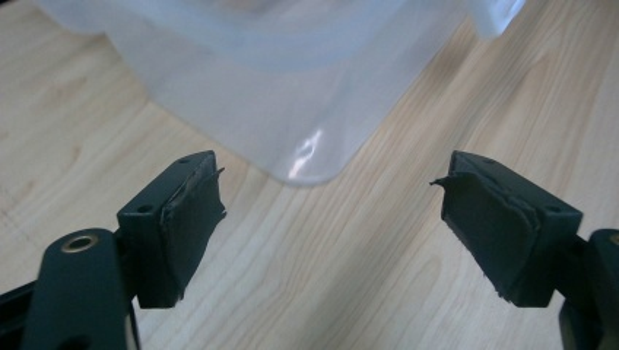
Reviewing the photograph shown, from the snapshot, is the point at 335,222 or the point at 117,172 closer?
the point at 335,222

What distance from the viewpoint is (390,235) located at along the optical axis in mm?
170

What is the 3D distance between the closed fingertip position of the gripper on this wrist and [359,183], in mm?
80

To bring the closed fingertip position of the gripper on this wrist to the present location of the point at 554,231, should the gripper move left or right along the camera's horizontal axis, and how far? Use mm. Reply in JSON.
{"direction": "right", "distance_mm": 41}

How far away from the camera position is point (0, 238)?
0.18 meters

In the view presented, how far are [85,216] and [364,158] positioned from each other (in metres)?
0.17

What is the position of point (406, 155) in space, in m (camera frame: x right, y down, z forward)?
(0.060, -0.013, 0.198)

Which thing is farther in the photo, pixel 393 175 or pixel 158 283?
pixel 393 175

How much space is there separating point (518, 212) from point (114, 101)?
265 millimetres

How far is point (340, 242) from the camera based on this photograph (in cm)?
16.9

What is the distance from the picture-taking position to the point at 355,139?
0.21m

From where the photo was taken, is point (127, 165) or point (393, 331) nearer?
point (393, 331)

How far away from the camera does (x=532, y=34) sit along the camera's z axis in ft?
0.85

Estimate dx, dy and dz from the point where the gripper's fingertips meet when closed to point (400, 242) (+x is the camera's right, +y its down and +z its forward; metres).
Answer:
(0.038, 0.034, 0.056)

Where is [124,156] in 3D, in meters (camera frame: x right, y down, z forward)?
(-0.122, -0.012, 0.208)

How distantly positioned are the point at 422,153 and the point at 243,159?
0.371 feet

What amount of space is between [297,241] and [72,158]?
6.44 inches

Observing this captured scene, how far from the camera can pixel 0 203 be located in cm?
19.3

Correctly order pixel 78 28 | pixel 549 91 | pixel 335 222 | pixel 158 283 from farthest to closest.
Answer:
pixel 78 28, pixel 549 91, pixel 335 222, pixel 158 283

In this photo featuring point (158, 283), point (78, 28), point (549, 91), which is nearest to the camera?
point (158, 283)

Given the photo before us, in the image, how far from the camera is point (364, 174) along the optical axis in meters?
0.19

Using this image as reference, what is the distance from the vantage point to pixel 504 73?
0.768 ft

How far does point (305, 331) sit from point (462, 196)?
9.6 cm

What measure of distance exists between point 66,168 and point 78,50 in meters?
0.14

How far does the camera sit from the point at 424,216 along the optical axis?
17.5 centimetres

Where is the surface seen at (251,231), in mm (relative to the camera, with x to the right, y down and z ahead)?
(-32, 31, 175)

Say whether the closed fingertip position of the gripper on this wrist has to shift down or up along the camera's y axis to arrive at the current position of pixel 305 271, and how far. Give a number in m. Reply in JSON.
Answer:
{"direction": "down", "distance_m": 0.047}
